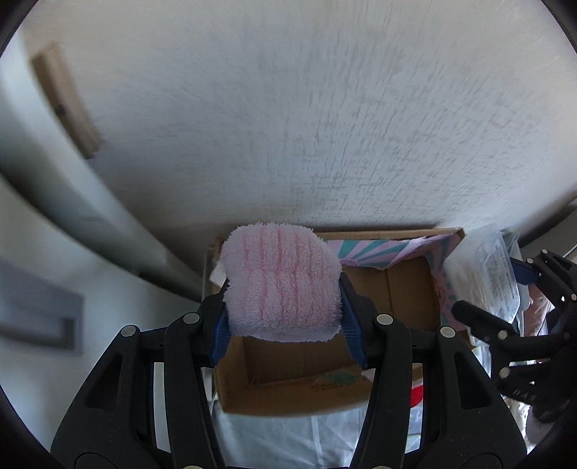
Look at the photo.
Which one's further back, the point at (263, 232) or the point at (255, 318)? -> the point at (263, 232)
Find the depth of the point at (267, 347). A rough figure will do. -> 25 cm
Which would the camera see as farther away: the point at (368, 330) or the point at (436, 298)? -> the point at (436, 298)
